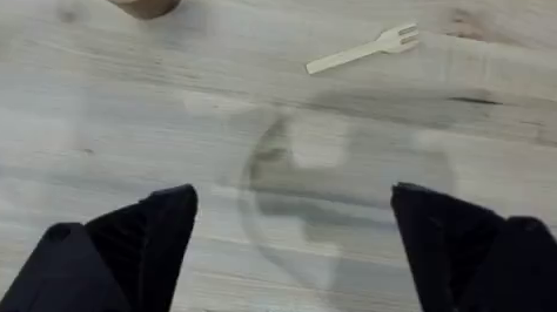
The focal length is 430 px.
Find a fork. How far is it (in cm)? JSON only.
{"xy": [363, 48], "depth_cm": 41.3}
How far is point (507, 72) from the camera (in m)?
0.418
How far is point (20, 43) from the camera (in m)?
0.420
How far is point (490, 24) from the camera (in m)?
0.413
